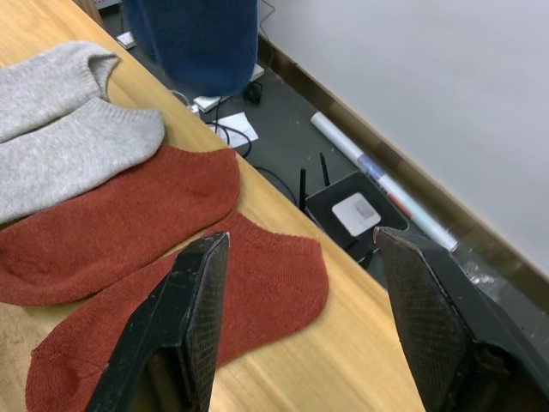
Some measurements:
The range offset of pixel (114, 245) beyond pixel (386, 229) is 118 mm.
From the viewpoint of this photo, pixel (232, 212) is 247 mm away.
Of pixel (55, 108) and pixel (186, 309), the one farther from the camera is pixel (55, 108).
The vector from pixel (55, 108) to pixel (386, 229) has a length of 292 mm.
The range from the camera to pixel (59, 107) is 279 mm.
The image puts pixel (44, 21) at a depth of 343 mm.
